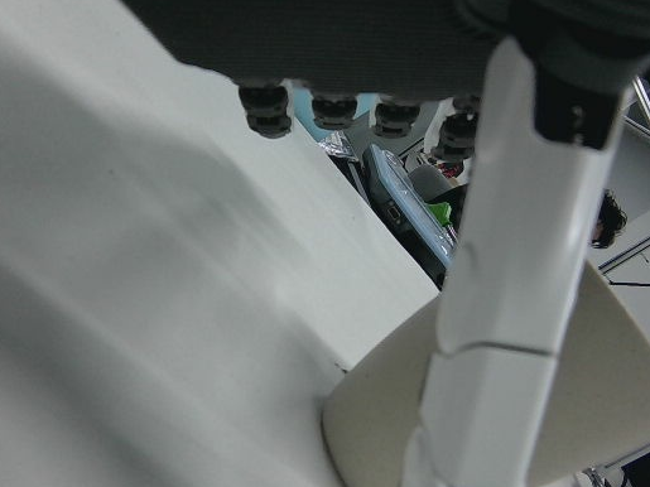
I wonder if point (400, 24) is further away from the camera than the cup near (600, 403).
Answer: No
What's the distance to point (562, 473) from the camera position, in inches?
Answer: Its depth is about 7.0 inches.
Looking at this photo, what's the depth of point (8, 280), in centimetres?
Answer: About 12.7 centimetres.
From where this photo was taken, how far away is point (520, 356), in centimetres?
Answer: I'd estimate 8.1 centimetres.
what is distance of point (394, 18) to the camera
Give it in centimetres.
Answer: Point (394, 18) sits about 8.1 centimetres away.
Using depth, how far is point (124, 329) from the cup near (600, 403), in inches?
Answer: They're about 5.1 inches apart.
